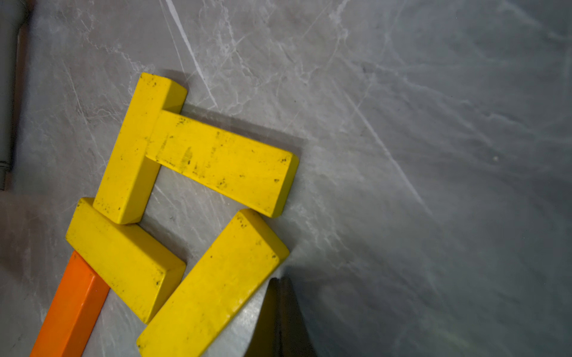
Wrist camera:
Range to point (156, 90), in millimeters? 127 mm
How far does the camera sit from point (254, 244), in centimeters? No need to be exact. 9 cm
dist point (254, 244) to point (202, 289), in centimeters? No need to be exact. 4 cm
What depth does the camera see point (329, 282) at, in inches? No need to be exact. 4 in
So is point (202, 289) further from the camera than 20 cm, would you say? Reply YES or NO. NO
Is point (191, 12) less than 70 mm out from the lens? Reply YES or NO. NO
